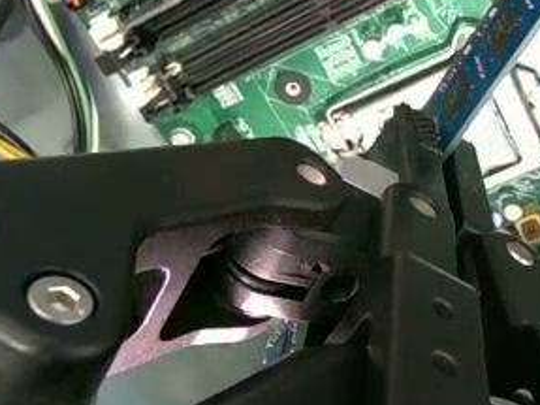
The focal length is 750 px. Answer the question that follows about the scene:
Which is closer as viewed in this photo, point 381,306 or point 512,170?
point 381,306

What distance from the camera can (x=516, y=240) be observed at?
130 millimetres

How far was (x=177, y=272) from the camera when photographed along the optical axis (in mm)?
102

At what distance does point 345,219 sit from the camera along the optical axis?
12.1 cm

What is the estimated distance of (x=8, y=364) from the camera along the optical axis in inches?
2.86

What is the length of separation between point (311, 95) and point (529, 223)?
0.088m

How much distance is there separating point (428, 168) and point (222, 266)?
0.049m

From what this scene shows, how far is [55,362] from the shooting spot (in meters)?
0.072

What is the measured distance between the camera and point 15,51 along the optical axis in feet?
0.883

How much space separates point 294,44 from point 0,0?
99 millimetres

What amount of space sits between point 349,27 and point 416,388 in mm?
174

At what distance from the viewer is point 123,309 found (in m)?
0.079

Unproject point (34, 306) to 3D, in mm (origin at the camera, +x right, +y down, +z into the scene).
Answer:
(-22, 10, 75)

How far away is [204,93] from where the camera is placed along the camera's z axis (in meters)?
0.254

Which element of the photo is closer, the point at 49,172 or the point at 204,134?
the point at 49,172

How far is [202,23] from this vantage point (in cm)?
23.7

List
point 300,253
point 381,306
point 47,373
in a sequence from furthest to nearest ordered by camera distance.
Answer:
point 300,253 > point 381,306 > point 47,373

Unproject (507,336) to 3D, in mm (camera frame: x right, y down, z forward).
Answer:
(34, 19, 104)

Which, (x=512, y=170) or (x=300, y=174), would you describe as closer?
(x=300, y=174)

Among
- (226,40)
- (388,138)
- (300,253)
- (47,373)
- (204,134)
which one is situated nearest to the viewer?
(47,373)

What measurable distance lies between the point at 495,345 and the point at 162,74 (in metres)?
0.162

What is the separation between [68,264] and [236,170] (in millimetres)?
34

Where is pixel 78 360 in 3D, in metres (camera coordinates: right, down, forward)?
(-0.018, 0.015, 0.073)
